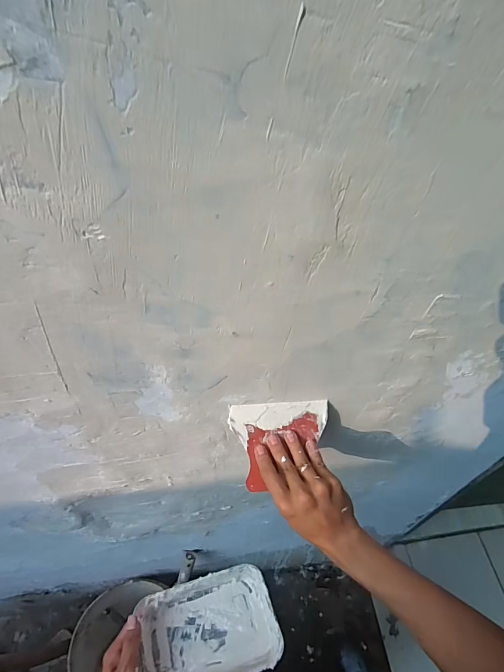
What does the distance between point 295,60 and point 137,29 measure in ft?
0.257

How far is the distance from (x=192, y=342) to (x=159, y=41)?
21.2cm

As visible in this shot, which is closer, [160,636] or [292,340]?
[292,340]

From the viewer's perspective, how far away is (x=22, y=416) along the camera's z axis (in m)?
0.410

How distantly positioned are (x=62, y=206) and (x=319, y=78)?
0.170m

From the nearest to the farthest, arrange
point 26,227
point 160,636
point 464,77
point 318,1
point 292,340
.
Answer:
point 318,1
point 464,77
point 26,227
point 292,340
point 160,636

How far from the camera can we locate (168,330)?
0.347m

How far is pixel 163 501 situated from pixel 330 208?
1.942 ft

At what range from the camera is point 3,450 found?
0.451 meters

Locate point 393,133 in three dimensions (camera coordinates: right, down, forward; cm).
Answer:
(8.8, -12.1, 25.4)

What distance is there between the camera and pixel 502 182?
0.289m

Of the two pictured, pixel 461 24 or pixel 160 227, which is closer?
pixel 461 24

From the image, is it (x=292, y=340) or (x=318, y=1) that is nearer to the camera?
(x=318, y=1)

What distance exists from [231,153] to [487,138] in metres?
0.168

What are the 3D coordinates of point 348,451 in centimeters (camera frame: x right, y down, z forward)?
(15.9, 19.5, 59.1)

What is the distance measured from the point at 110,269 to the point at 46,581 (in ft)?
3.858

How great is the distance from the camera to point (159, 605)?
0.468 metres

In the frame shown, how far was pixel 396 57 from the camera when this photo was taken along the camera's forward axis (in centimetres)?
22.7

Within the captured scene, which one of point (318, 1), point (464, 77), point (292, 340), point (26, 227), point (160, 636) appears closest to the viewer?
point (318, 1)

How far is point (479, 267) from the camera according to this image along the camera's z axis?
13.56 inches

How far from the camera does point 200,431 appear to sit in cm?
48.4

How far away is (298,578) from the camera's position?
1.374 m

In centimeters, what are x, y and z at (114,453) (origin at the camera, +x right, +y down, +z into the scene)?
(-18.4, 16.3, 49.3)
